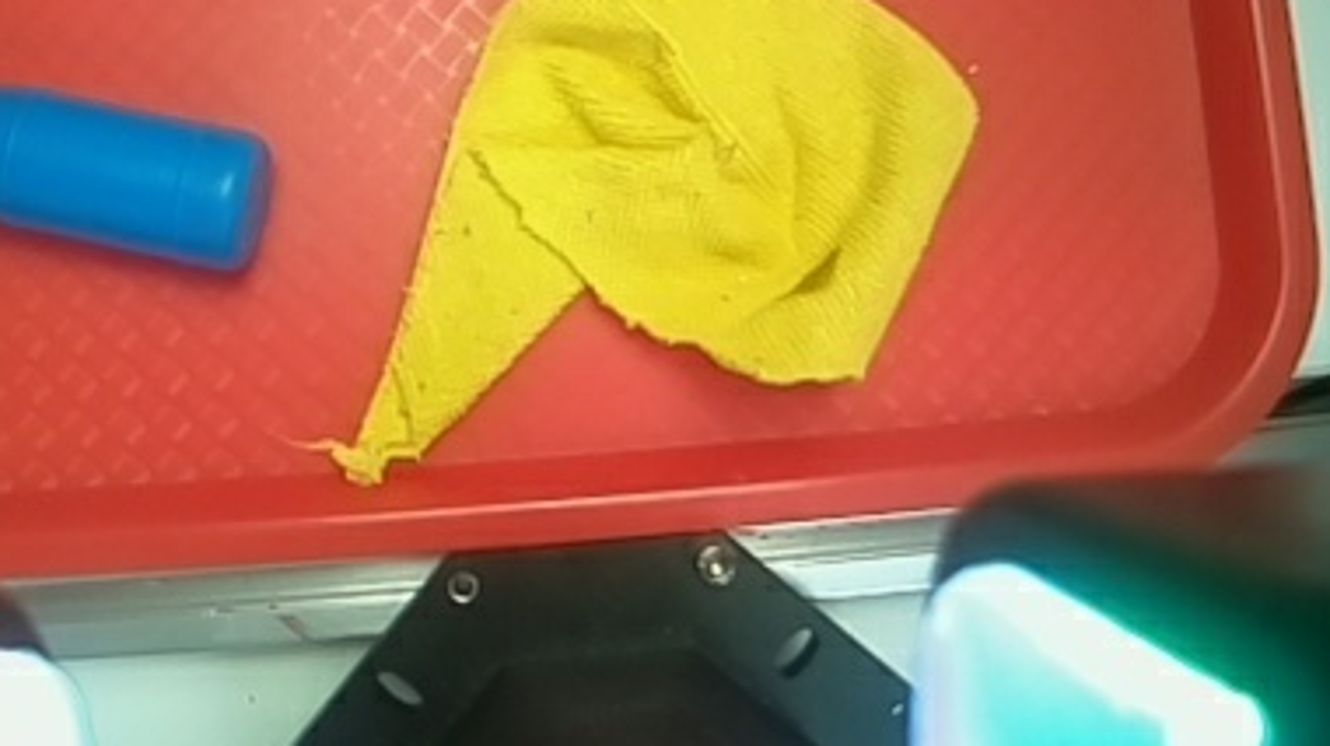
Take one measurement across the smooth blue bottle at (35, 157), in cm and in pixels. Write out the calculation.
True size ≈ 2.9 cm
Edges: (22, 224), (47, 97)
Size in pixels = √((47 − 22)² + (224 − 97)²) = 129 px
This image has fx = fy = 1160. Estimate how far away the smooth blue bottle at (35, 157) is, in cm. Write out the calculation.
Depth = focal length × true size ÷ size in pixels = 1160 × 2.9 ÷ 129 = 26.1 cm
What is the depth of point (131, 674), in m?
0.279
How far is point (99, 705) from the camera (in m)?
0.279
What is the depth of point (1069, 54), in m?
0.290
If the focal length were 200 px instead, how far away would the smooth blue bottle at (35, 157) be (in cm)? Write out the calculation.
Depth = focal length × true size ÷ size in pixels = 200 × 2.9 ÷ 129 = 4.5 cm
